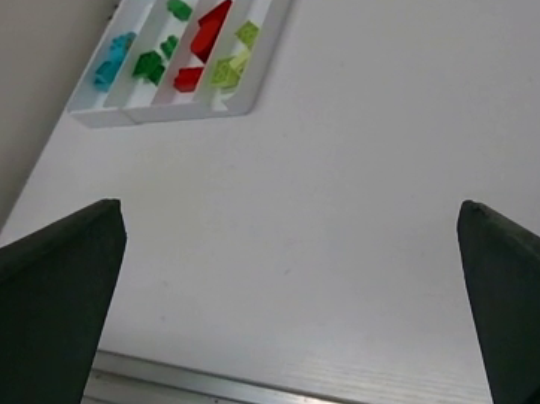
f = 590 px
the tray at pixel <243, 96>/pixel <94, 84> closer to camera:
The tray at pixel <243, 96>.
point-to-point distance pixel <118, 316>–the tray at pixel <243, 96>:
30.8 cm.
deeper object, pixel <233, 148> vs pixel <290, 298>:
Pixel <233, 148>.
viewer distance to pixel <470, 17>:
63.3 cm.
